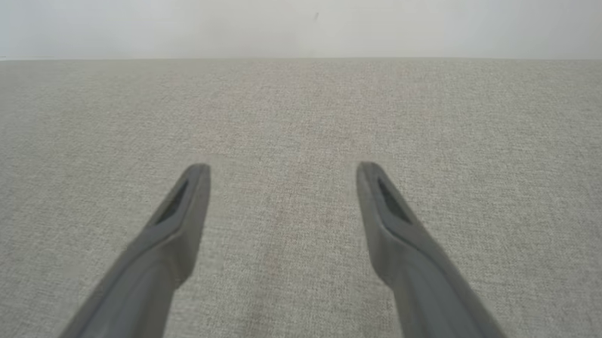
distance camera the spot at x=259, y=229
18.9 cm

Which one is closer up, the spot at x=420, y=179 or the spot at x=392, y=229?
The spot at x=392, y=229

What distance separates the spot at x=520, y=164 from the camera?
21.0 cm

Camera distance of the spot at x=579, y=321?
14.5 cm

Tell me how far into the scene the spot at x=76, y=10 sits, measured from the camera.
53.3 cm

